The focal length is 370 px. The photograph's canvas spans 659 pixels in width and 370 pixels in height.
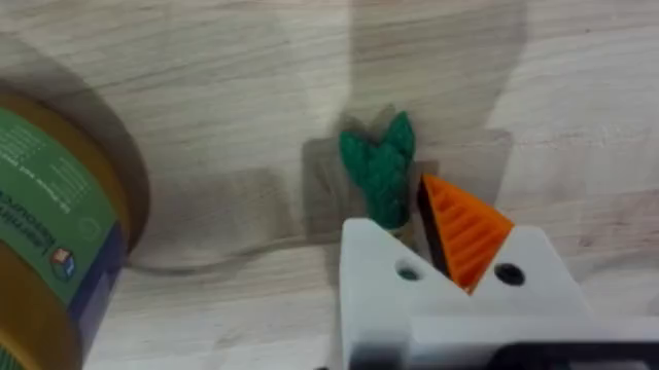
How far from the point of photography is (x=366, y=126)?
0.181 m

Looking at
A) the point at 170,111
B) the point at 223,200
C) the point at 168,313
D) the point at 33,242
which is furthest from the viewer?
the point at 168,313

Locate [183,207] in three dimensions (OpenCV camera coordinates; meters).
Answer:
(-0.074, 0.009, 0.193)

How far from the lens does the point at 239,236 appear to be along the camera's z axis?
204mm

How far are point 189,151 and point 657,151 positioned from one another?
243mm

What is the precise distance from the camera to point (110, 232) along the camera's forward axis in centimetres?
15.5

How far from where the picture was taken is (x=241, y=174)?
7.38 inches

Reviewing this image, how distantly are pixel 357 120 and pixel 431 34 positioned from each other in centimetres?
4.9

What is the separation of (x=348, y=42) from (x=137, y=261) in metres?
0.160

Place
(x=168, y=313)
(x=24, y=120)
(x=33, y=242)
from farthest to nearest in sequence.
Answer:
(x=168, y=313)
(x=24, y=120)
(x=33, y=242)

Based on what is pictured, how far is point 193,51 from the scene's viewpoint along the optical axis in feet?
0.525

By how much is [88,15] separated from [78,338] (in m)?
0.123

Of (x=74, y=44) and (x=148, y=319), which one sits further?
(x=148, y=319)

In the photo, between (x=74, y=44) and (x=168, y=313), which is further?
(x=168, y=313)

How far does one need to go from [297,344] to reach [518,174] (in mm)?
170

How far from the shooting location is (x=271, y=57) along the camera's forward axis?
0.163 metres

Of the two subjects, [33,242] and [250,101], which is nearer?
[33,242]

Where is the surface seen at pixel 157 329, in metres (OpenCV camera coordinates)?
(-0.104, 0.086, 0.229)

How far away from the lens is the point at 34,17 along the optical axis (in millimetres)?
150

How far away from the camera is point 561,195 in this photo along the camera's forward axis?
20.8cm

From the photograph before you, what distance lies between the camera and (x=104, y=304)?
0.525 feet

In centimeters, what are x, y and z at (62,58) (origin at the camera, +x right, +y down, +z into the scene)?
(-11.1, -5.5, 15.7)

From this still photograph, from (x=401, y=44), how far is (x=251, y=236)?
0.402 ft
